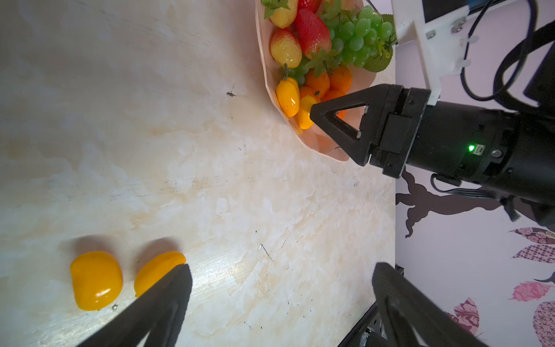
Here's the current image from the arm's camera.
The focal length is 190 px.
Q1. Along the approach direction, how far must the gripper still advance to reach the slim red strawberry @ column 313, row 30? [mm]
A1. Looks like 206 mm.

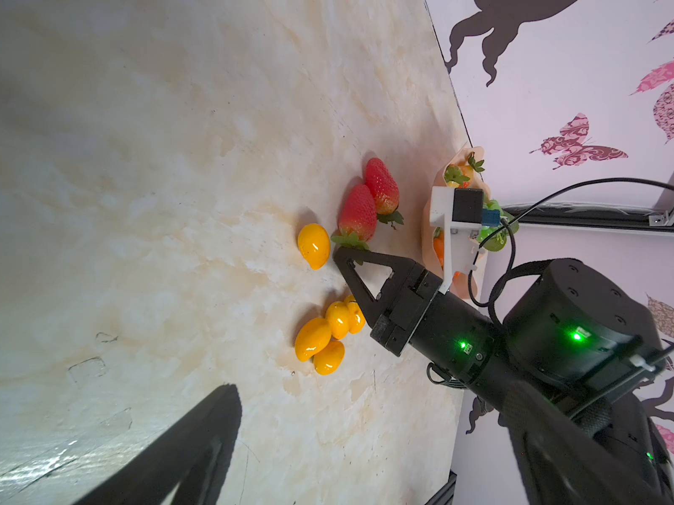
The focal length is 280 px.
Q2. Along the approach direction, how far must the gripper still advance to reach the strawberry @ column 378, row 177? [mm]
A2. Looks like 235 mm.

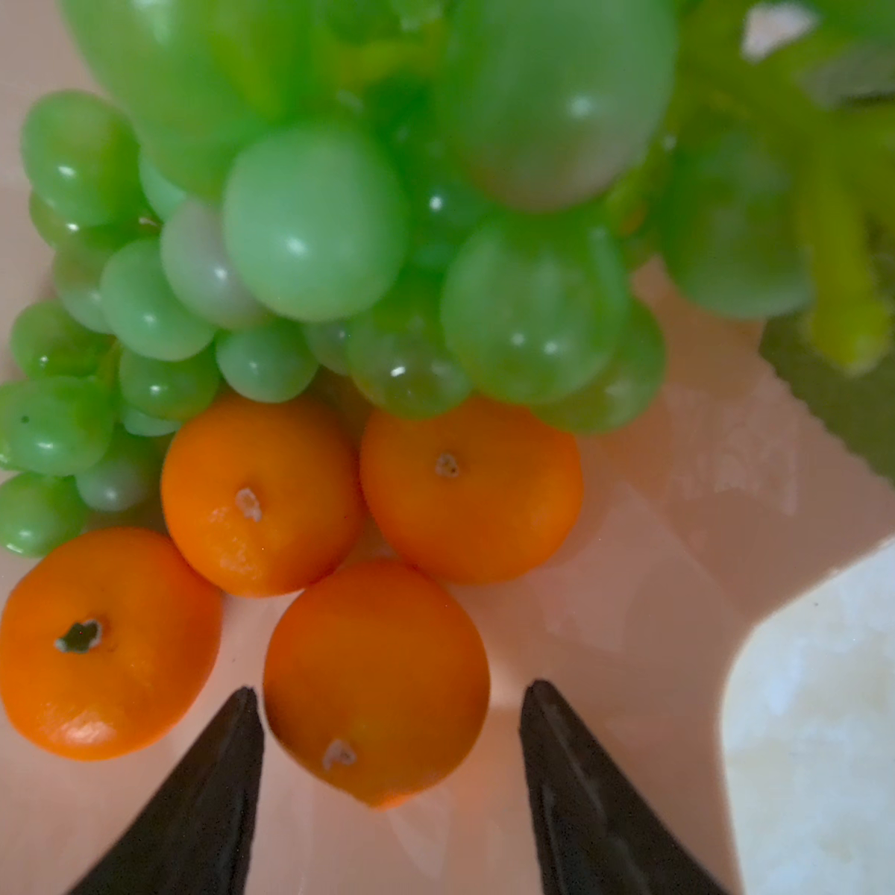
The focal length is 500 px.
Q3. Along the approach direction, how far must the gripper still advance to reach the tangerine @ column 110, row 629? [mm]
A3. Looks like 9 mm.

